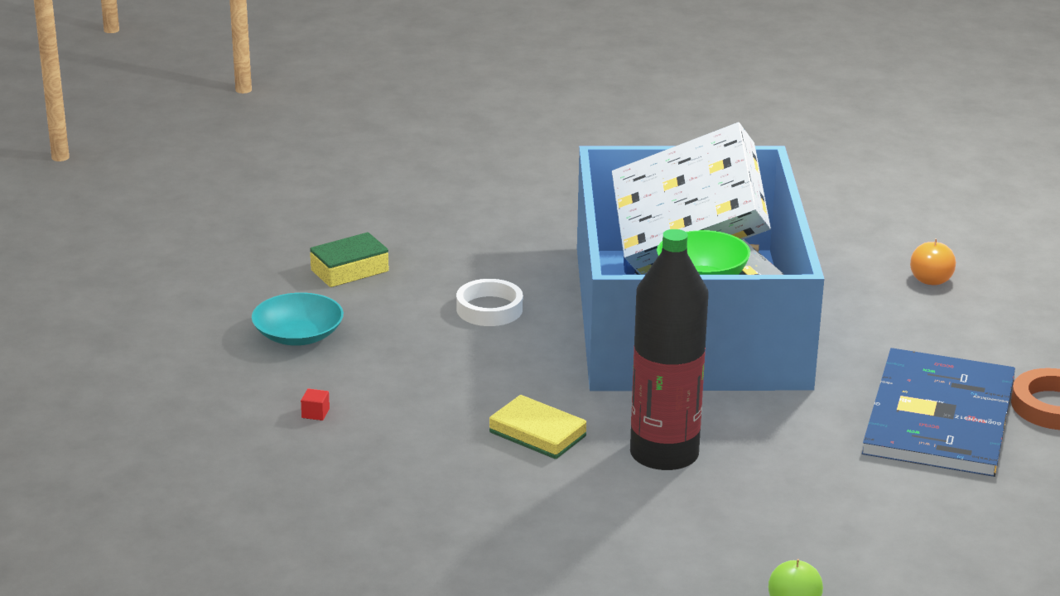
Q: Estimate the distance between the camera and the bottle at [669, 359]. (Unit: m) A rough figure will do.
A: Around 2.6 m.
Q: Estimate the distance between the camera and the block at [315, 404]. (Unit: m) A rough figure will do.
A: Around 2.7 m.
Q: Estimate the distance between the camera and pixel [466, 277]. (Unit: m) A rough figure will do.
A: Around 3.1 m.
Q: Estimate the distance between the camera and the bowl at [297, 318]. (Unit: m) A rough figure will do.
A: Around 2.9 m.
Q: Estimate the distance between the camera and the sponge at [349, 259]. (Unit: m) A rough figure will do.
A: Around 3.0 m.
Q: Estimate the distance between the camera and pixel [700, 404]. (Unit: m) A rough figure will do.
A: Around 2.6 m.
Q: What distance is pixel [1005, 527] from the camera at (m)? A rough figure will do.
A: Roughly 2.5 m from the viewpoint.
